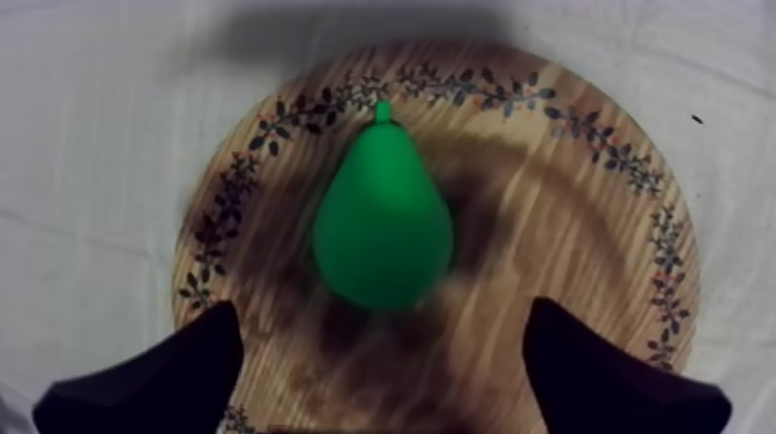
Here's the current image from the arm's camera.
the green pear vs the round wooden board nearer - The green pear.
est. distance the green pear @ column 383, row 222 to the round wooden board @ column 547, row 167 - 9.4cm.
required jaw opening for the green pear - 5.9cm.
